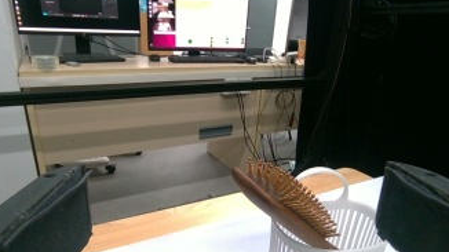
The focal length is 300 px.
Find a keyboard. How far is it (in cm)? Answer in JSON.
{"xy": [68, 57], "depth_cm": 148.6}
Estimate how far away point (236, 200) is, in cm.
59.4
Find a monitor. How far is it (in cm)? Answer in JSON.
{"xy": [196, 18], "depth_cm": 170.7}
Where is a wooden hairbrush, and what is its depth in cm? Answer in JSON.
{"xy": [285, 200], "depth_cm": 27.0}
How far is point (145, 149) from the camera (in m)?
1.556
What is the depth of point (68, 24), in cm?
151.2
